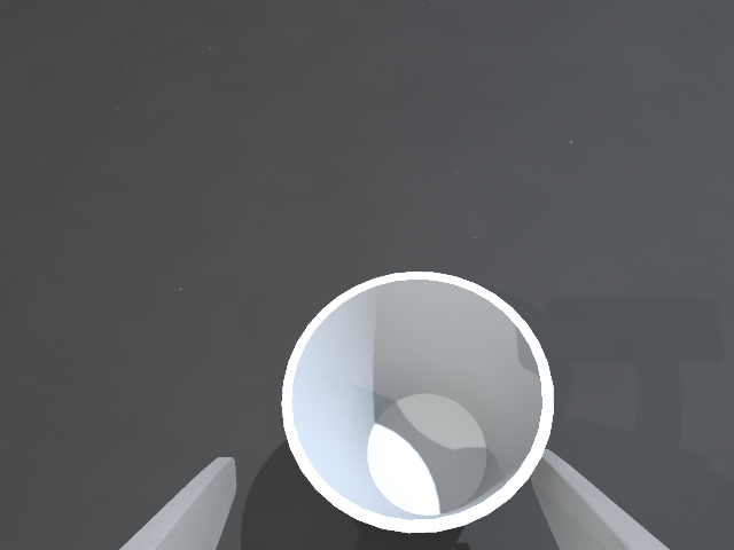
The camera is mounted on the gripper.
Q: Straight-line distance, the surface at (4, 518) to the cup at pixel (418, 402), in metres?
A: 0.190
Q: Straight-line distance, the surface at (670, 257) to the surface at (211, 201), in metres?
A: 0.254
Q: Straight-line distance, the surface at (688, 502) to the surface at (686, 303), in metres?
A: 0.088
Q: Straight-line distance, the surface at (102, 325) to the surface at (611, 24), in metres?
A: 0.374
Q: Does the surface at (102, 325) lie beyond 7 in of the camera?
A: Yes
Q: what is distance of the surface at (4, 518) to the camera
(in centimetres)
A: 22.8
